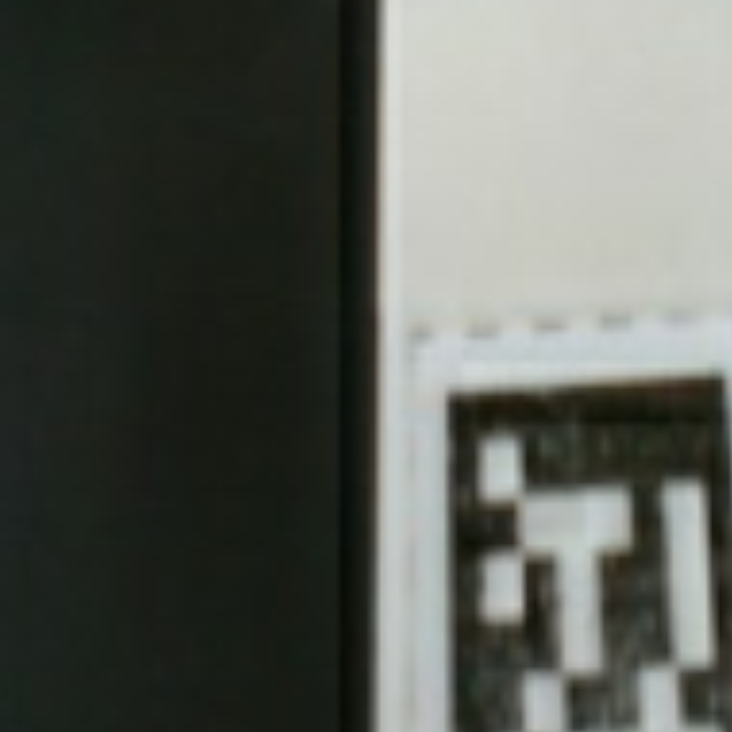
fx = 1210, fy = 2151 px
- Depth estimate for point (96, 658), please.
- It's about 174 millimetres away.
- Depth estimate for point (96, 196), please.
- It's about 182 millimetres away.
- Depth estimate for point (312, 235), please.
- It's about 181 millimetres away.
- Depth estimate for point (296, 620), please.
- It's about 175 millimetres away.
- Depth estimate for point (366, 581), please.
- It's about 175 millimetres away.
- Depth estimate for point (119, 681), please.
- It's about 174 millimetres away.
